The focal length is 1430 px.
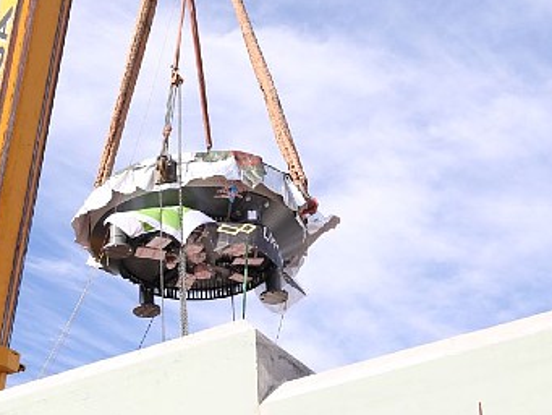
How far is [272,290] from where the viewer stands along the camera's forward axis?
23.9 m

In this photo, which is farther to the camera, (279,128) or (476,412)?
(279,128)

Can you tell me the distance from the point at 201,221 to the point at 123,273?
2.26 m

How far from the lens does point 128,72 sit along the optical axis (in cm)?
2545

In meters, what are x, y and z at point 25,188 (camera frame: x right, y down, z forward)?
(-4.43, -0.32, 25.10)

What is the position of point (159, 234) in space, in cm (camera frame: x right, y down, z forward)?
(-185, 43, 2273)

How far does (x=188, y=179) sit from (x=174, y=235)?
0.94 m

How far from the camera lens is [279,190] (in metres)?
23.2

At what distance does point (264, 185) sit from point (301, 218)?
3.62ft

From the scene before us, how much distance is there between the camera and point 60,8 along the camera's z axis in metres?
26.4

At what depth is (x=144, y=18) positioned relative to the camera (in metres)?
26.0

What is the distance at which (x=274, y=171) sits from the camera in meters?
23.4

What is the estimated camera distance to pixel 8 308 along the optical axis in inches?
956

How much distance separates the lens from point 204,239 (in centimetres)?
2278

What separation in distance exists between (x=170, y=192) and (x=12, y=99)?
4338 millimetres

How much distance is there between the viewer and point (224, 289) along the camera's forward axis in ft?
79.0

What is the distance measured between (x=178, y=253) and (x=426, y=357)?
10245 millimetres

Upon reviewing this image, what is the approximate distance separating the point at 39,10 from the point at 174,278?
232 inches

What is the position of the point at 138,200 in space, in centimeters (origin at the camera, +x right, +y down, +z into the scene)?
(-222, -12, 2304)
